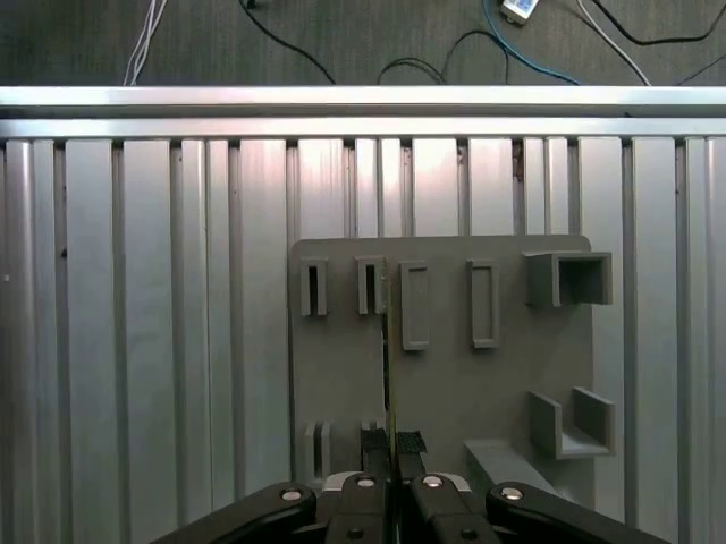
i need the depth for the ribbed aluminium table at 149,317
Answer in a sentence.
From where the picture was taken, the ribbed aluminium table at 149,317 is about 12.1 inches away.
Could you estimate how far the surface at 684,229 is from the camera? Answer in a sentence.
Relative to the camera, the surface at 684,229 sits at a depth of 12.7 inches.
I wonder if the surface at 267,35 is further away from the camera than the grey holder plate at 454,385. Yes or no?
Yes
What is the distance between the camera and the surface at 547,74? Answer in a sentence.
From the lens, the surface at 547,74 is about 45.6 inches away.
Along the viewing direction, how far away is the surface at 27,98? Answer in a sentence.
The scene depth at the surface at 27,98 is 11.8 inches.
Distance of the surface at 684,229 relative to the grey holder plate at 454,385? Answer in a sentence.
Between the grey holder plate at 454,385 and the surface at 684,229, the distance is 8.1 inches.
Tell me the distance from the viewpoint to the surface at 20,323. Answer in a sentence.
The distance from the camera to the surface at 20,323 is 11.9 inches.
